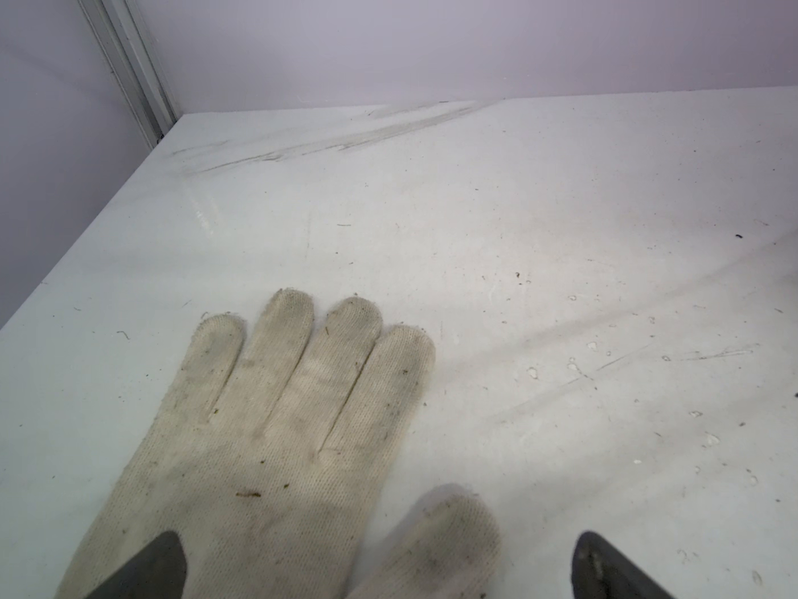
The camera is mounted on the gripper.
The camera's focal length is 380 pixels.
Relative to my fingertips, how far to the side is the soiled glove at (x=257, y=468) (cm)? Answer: Left by 4.8 centimeters.
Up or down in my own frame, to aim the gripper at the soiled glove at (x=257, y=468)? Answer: Down.
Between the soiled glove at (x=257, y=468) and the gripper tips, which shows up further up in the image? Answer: The soiled glove at (x=257, y=468).
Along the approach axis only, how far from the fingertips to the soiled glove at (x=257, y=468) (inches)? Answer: About 2.2 inches.
